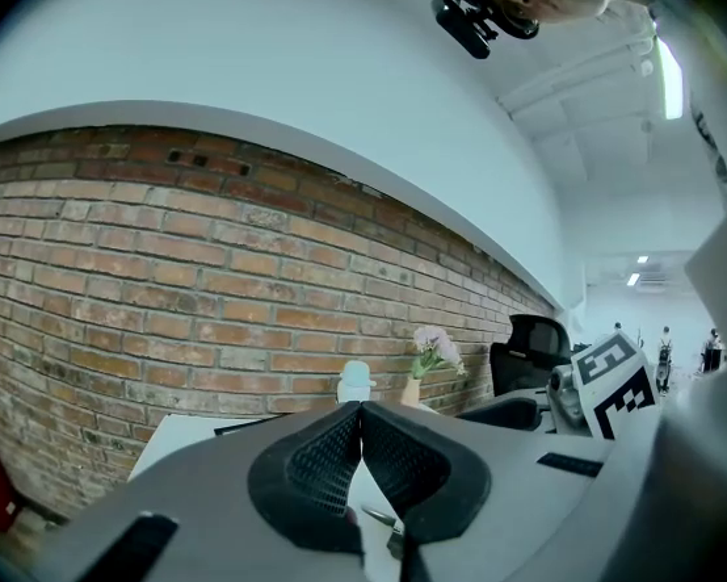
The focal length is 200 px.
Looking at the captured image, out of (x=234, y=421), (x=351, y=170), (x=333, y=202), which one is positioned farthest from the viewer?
(x=333, y=202)

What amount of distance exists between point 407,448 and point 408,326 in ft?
1.99

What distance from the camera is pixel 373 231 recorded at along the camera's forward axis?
0.59 metres

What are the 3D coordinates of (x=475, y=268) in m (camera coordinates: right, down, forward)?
(0.530, -0.111, 0.872)

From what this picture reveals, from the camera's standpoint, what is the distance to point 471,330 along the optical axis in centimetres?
84.6

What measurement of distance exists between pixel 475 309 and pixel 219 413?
1.03 meters

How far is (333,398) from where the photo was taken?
19.98 inches

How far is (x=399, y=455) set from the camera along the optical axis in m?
0.06

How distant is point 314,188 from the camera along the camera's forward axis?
1.650ft

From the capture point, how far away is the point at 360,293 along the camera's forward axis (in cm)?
56.2

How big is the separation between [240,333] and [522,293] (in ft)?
5.41

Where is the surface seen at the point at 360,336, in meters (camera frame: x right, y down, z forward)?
(-0.009, 0.132, 0.557)

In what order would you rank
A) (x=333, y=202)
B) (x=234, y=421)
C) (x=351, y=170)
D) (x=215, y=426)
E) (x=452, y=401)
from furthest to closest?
(x=452, y=401) > (x=333, y=202) > (x=351, y=170) > (x=234, y=421) > (x=215, y=426)

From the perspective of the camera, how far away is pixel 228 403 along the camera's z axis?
37.2cm

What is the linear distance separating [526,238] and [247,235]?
133.7cm

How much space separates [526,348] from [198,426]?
1.08 meters

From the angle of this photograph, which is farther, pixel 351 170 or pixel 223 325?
pixel 351 170

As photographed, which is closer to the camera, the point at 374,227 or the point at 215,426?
the point at 215,426

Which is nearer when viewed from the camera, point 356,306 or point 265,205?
point 265,205

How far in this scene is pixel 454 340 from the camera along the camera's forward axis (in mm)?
780

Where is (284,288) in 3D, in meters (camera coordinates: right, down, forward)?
(-0.192, -0.008, 0.459)

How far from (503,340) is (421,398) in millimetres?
725

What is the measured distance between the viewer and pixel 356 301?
1.824ft
